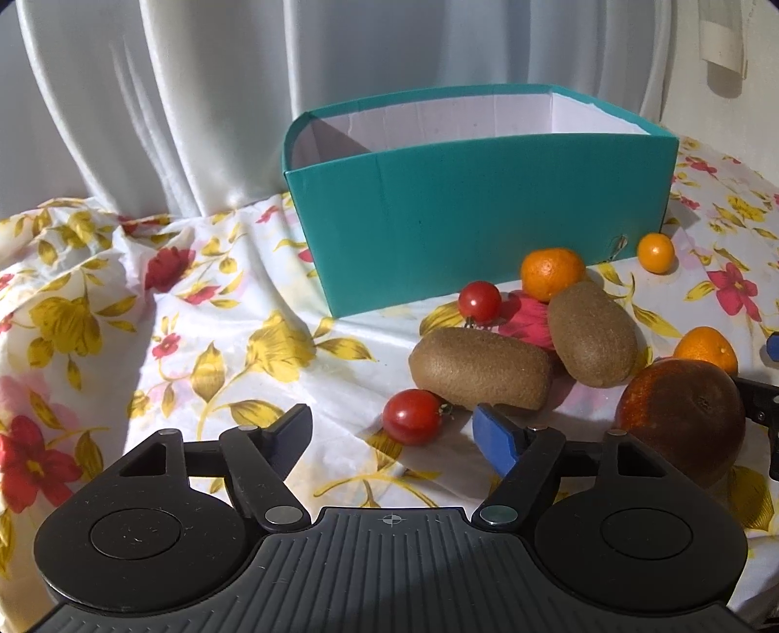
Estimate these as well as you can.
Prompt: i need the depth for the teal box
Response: Looks like 195 millimetres.

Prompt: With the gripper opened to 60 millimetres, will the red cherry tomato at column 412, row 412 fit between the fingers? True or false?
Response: true

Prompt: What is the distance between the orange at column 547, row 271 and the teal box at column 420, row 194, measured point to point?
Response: approx 91 millimetres

